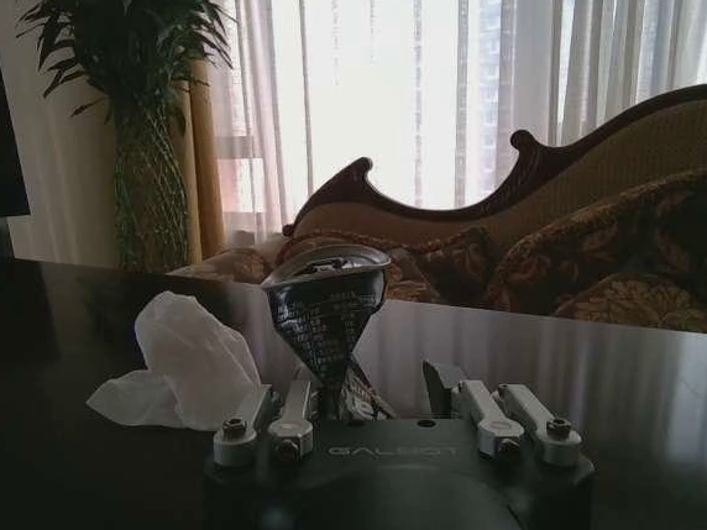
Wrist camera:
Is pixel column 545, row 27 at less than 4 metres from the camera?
yes
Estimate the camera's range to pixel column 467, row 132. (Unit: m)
2.14 metres
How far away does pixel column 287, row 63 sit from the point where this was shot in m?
2.42 metres
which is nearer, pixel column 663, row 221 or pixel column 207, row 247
pixel column 663, row 221
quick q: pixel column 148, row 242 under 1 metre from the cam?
no
